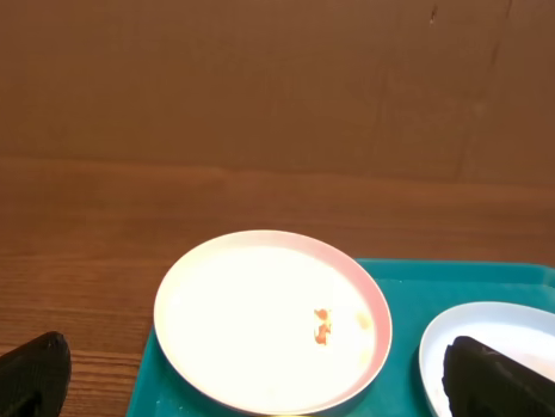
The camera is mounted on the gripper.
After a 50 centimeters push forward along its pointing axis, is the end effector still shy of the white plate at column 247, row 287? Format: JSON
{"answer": false}

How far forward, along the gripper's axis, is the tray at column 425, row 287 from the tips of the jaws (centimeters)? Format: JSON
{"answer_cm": 24.3}

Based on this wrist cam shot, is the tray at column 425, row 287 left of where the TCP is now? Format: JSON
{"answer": false}

